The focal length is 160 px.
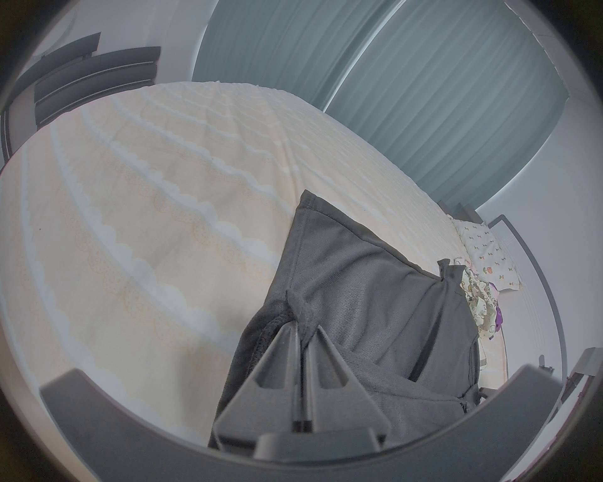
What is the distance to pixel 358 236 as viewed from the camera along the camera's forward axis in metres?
0.203

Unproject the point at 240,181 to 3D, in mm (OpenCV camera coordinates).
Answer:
(-74, -72, 185)

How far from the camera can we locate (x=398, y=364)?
0.132 meters

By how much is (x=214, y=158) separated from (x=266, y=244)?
145 millimetres

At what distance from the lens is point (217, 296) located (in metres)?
0.110

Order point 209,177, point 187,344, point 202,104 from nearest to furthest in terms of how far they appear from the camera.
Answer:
point 187,344 < point 209,177 < point 202,104

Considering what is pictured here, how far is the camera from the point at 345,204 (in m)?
0.271

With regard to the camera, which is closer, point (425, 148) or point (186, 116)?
point (186, 116)

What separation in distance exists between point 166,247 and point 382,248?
24.7 cm

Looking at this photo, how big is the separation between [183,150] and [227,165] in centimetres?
6.7

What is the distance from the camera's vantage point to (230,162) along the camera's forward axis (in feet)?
0.647

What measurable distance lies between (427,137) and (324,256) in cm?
159.7

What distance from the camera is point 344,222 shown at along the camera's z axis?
192mm

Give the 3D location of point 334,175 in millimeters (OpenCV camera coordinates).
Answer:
(68, -135, 318)

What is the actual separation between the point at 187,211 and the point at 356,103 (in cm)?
150.9

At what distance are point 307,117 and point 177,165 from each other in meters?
0.623

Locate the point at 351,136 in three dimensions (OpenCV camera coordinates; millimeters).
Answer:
(276, -567, 772)

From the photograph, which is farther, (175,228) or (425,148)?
(425,148)

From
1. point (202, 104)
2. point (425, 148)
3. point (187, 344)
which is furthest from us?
point (425, 148)

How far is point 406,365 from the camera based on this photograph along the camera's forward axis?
0.441 feet

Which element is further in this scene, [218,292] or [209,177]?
[209,177]

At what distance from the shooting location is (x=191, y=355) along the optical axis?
0.262ft

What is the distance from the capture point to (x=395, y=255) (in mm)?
226
